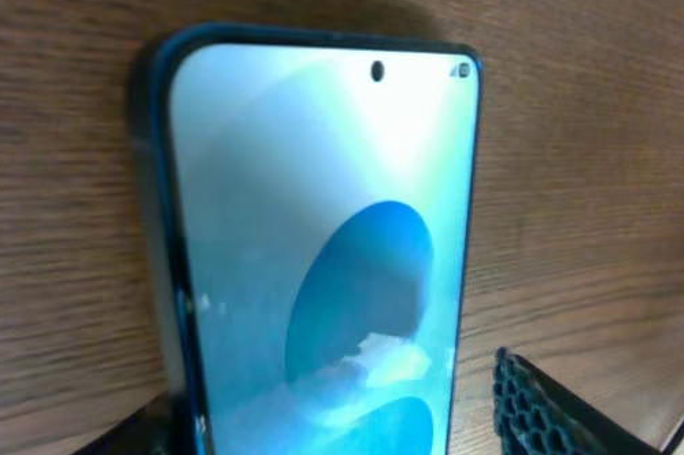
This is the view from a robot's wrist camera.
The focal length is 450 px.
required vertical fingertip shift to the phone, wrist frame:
up: 5.4cm
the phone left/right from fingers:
left: 0.9cm
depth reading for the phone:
7.3cm
